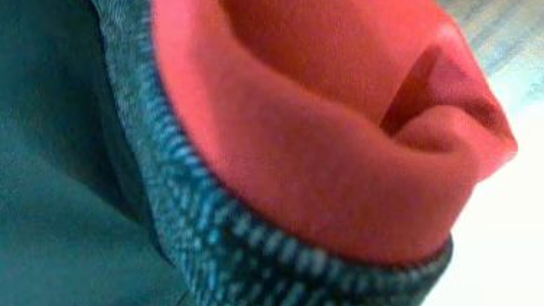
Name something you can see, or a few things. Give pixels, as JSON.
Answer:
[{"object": "grey knit band", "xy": [269, 270]}]

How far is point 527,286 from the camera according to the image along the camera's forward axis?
151 millimetres

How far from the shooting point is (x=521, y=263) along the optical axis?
14.8 centimetres

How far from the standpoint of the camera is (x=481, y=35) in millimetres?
120

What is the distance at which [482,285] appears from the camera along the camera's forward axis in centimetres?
15.4

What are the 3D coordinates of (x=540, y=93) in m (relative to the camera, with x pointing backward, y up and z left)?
(-0.124, 0.016, -0.074)

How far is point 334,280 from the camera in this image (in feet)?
0.209

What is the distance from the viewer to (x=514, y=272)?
15.0cm

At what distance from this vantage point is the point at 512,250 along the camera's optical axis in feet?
0.480

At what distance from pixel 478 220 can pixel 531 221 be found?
0.051ft

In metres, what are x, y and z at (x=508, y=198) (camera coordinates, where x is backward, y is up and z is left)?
(-0.139, -0.014, -0.071)

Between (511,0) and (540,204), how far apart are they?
0.062m

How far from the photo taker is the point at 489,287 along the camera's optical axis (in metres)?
0.154

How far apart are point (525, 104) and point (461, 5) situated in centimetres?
3.4
